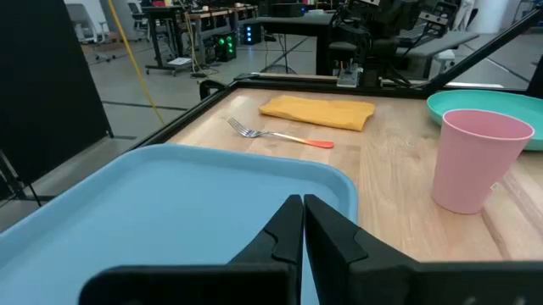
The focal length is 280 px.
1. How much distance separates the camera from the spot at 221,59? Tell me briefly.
Roughly 521.1 centimeters from the viewpoint.
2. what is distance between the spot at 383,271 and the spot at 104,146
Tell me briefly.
They're about 294.4 centimeters apart.
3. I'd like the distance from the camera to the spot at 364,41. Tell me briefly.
Roughly 65.6 centimeters.
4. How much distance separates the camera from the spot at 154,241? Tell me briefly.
Around 29.1 centimeters.
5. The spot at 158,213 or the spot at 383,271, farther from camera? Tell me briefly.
Probably the spot at 158,213.
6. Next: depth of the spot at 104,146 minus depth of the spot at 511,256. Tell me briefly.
About 225.2 centimeters further away.
